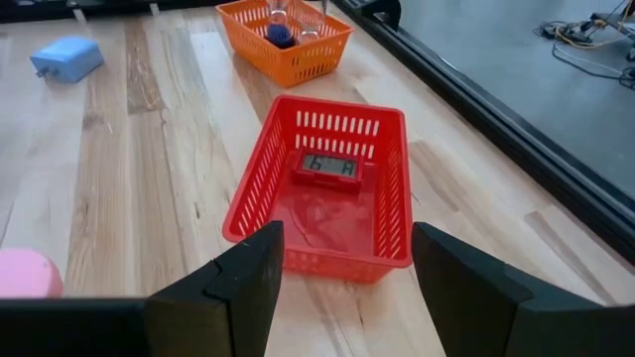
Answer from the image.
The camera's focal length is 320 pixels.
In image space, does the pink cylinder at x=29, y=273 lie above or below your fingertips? below
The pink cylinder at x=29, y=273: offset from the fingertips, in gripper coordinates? 4.8 in to the left, then 0.8 in down, then 0.3 in forward
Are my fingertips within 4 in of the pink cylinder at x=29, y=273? nope
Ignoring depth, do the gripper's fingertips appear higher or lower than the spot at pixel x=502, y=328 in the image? higher
